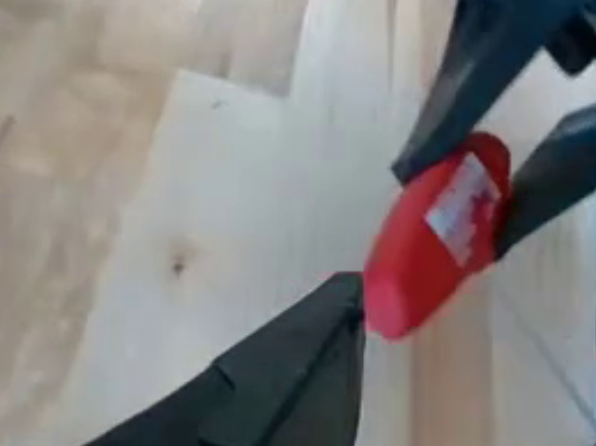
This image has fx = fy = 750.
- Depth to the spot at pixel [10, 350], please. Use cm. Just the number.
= 22.1
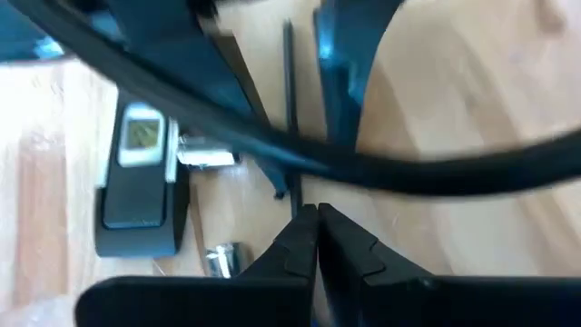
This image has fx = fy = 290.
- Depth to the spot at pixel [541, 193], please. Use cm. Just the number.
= 12.0
